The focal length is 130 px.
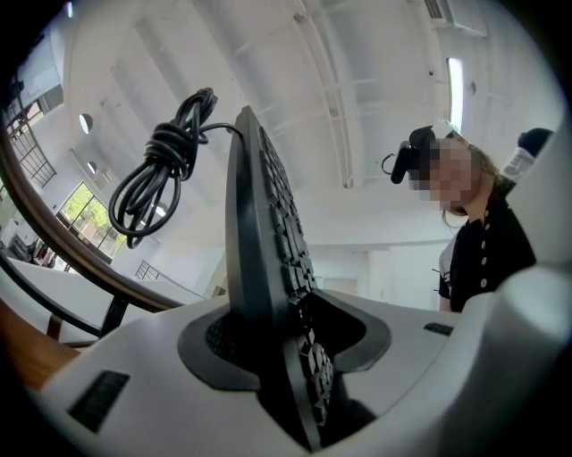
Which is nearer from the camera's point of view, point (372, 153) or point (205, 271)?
point (372, 153)

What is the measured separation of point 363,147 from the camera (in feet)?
6.483

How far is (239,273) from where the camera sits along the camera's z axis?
3.19 inches

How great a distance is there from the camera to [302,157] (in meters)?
2.509

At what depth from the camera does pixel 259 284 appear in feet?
0.250

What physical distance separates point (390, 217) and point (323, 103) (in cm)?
205.2

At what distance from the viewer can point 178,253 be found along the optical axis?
333.3cm

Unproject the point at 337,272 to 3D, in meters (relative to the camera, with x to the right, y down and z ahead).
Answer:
(1.346, 1.209, 3.192)

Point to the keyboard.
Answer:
(268, 294)

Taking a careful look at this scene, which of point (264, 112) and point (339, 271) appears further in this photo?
point (339, 271)

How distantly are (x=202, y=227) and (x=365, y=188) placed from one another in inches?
165.12

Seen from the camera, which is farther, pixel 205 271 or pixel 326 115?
pixel 205 271

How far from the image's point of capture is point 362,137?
1853 millimetres

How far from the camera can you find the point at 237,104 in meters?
1.787

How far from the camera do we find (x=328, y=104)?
1.597 m

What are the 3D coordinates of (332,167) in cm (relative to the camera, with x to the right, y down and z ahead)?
(96.6, -115.5, 248.1)

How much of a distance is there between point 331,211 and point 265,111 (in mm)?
2099

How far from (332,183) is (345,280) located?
2447 millimetres
